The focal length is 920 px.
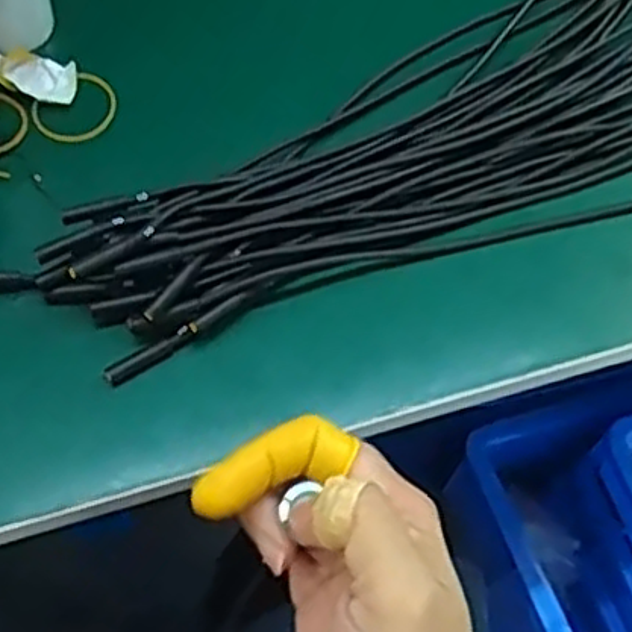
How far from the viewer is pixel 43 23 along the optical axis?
0.51 m

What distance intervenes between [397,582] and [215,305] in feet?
0.59

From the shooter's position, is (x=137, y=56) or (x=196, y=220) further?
(x=137, y=56)

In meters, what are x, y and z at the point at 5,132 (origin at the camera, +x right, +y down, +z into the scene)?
(-0.168, -0.100, 0.479)

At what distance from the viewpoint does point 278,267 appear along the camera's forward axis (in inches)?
17.50

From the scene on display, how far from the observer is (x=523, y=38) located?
51.9cm

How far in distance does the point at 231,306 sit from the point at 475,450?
0.36 meters

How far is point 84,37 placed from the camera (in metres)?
0.51

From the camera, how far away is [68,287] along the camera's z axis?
1.403 ft

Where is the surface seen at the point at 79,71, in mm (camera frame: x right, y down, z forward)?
(-129, -134, 488)

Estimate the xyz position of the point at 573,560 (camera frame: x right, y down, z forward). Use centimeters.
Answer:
(20.5, 19.7, 77.5)

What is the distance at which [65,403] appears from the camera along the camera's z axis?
1.349 feet

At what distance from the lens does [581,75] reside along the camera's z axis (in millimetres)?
514

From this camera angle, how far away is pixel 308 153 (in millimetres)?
474

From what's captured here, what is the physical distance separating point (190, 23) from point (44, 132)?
11.4 centimetres

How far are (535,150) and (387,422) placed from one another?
0.562ft

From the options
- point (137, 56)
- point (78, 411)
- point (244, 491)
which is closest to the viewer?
point (244, 491)

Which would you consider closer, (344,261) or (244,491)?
(244,491)

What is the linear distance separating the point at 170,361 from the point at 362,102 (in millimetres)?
179

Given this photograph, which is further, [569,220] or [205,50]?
[205,50]

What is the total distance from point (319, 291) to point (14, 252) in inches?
6.33

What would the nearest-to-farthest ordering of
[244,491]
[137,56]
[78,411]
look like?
1. [244,491]
2. [78,411]
3. [137,56]

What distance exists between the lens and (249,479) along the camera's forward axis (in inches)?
12.60
